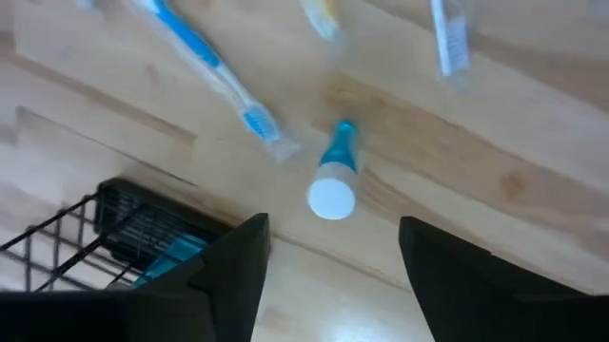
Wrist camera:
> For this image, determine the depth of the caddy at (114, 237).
~27.7 centimeters
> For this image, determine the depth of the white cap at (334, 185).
~13.7 centimeters
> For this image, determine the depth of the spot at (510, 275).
~6.4 centimeters
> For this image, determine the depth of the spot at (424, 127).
~21.0 centimeters
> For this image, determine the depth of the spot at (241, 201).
~25.7 centimeters
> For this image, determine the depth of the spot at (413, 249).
~9.4 centimeters
